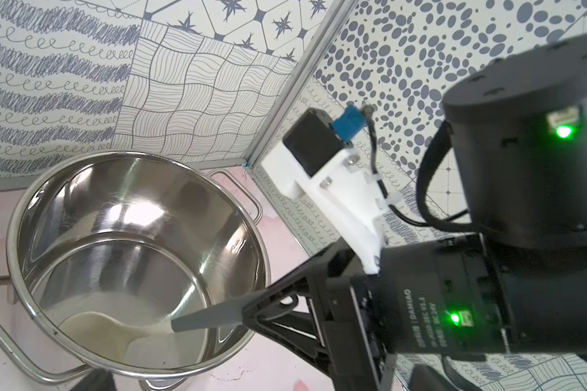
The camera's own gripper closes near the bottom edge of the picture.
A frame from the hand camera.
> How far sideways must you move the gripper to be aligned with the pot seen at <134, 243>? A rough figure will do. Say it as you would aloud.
twenty centimetres to the left
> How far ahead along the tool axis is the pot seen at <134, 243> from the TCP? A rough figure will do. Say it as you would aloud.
thirty-six centimetres
